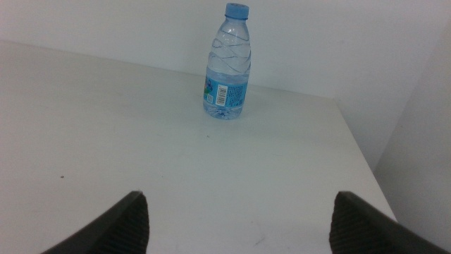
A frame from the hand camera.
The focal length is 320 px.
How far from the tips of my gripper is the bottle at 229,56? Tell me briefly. The gap from the gripper tips to the bottle at 229,56 is around 353 millimeters.
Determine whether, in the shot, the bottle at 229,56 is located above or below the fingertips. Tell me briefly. The bottle at 229,56 appears above the fingertips in the shot.
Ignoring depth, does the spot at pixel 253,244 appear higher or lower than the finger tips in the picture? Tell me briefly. In the picture, the spot at pixel 253,244 appears lower than the finger tips.
